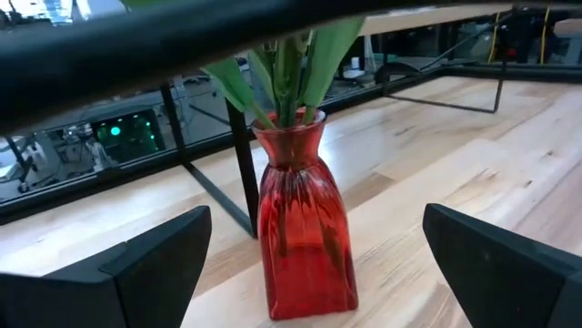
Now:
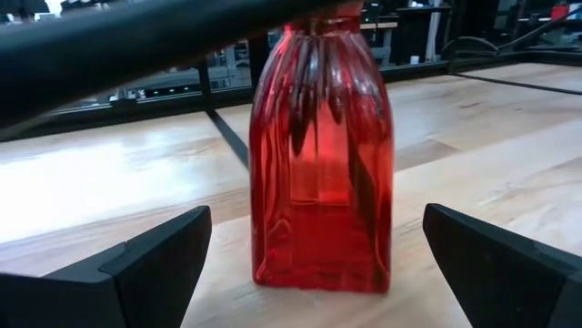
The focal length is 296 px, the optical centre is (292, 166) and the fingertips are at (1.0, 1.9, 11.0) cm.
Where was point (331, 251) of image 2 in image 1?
[318, 289]
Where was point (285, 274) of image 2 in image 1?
[291, 309]
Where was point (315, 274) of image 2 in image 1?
[309, 304]
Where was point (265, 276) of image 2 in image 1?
[278, 313]
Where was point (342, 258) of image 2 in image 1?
[325, 292]
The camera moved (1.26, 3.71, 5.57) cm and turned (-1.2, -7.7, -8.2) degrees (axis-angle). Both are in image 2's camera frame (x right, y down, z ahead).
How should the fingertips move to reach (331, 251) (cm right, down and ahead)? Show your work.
Match in image 1: (318, 289)
Lens distortion: small
With the camera's turn undone = (318, 289) rotated by (1.2, 7.7, 8.2) degrees = (341, 289)
Shift in y = 289 - 251 = 38 px
Pixels from centre = 289 - 166 = 123 px
Depth = (focal length · move down - pixels from centre · move ahead) / shift = (296 · 3.71 - 123 · 5.57) / 38 = (1098.16 - 685.11) / 38 = 413.05 / 38 = 10.9 cm
Right of the camera = (x - centre x) · depth / focal length = (331 - 292) · 10.9 / 296 = 1.4 cm
Down from the camera = (y - centre y) · depth / focal length = (251 - 166) · 10.9 / 296 = 3.1 cm
From the fingertips = (right, down, depth) - fingertips = (1.4, 3.1, 10.9) - (1.0, 1.9, 11.0) = (0.4, 1.2, -0.1) cm
Is that point where the fingertips would close? maybe
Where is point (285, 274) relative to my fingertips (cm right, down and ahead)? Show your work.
Match in image 1: (291, 309)
Lens distortion: small
With the camera's turn undone = (291, 309) rotated by (1.2, 7.7, 8.2) degrees = (311, 303)
Shift in y = 303 - 274 = 29 px
Pixels from centre = 303 - 166 = 137 px
Depth = (focal length · move down - pixels from centre · move ahead) / shift = (296 · 3.71 - 137 · 5.57) / 29 = (1098.16 - 763.09) / 29 = 335.07 / 29 = 11.6 cm
Right of the camera = (x - centre x) · depth / focal length = (285 - 292) · 11.6 / 296 = -0.3 cm
Down from the camera = (y - centre y) · depth / focal length = (274 - 166) · 11.6 / 296 = 4.2 cm
From the fingertips = (right, down, depth) - fingertips = (-0.3, 4.2, 11.6) - (1.0, 1.9, 11.0) = (-1.3, 2.3, 0.6) cm
Is that point where the fingertips would close? no
